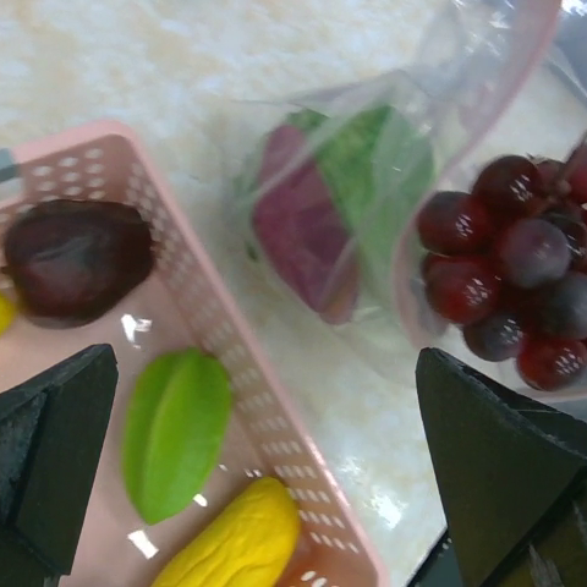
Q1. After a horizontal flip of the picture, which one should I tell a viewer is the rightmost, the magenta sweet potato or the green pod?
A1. the green pod

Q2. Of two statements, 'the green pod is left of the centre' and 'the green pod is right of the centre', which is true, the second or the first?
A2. the first

